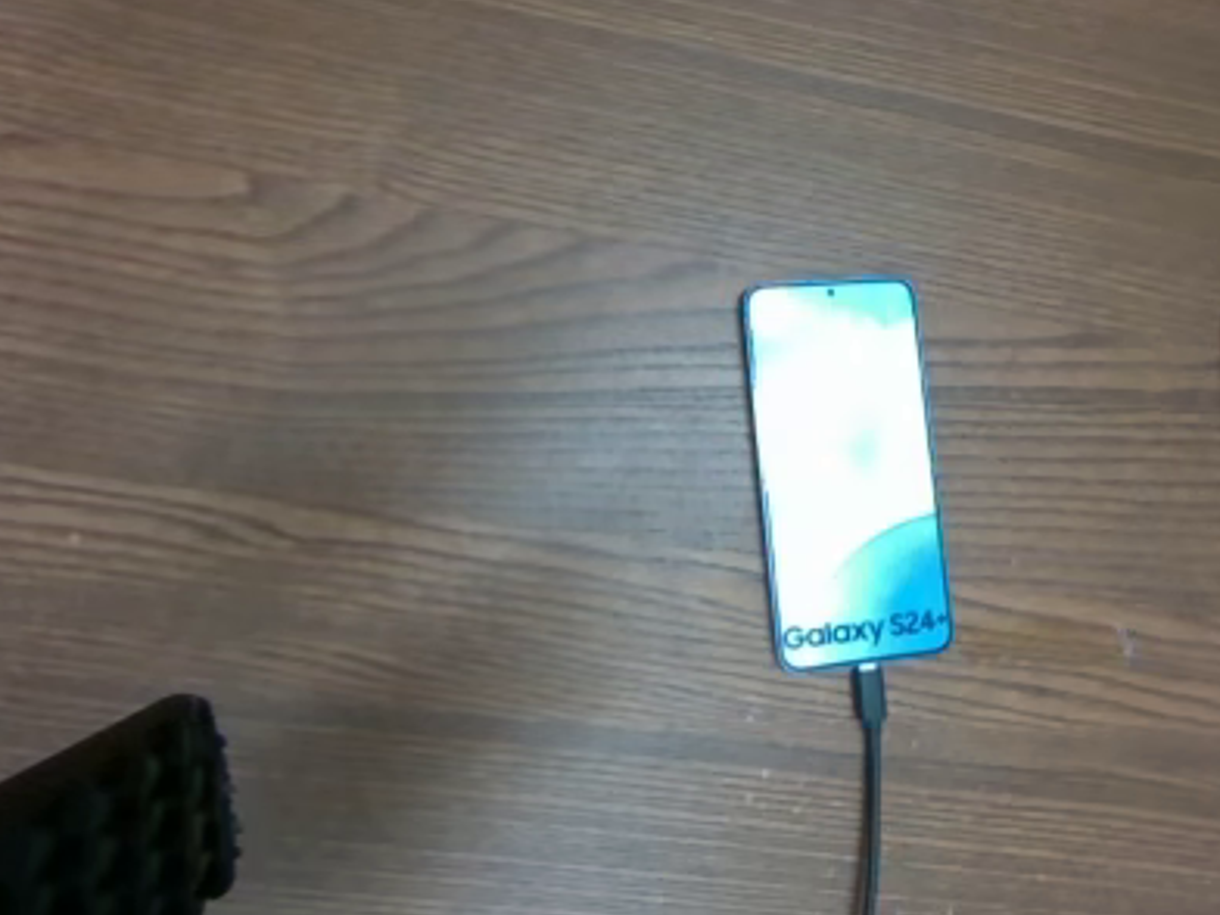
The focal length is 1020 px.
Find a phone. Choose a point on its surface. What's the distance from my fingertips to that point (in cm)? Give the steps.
Where the fingertips would meet: at (704, 752), depth ≈ 9.5 cm
Phone: at (832, 328), depth ≈ 42.1 cm
Forward = object depth - fingertip depth = 42.1 - 9.5 = 32.6 cm
Right of the fingertips ≈ 5.0 cm
Down from the fingertips ≈ -6.1 cm
Total distance = sqrt(forward^2 + right^2 + down^2) = sqrt(32.6^2 + 5.0^2 + (-6.1)^2) = 33.5 cm
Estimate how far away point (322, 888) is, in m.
0.366
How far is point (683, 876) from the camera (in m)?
0.393
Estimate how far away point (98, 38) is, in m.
0.384
